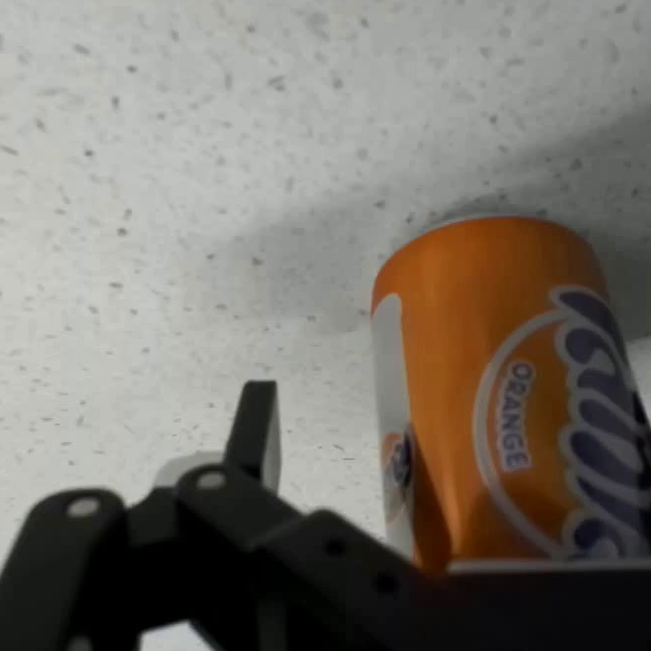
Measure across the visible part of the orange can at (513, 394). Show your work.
True size ≈ 5.4 cm
Edge pixels: (376, 404), (636, 387)
Size in the image = √((636 - 376)² + (404 - 387)²) = 261 px
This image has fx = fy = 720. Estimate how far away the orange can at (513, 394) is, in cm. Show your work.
Depth = focal length × true size / size in the image = 720 × 5.4 / 261 = 14.9 cm
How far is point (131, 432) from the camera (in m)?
0.248
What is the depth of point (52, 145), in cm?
15.7
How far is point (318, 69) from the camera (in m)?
0.143
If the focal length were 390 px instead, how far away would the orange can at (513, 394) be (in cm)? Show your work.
Depth = focal length × true size / size in the image = 390 × 5.4 / 261 = 8.1 cm
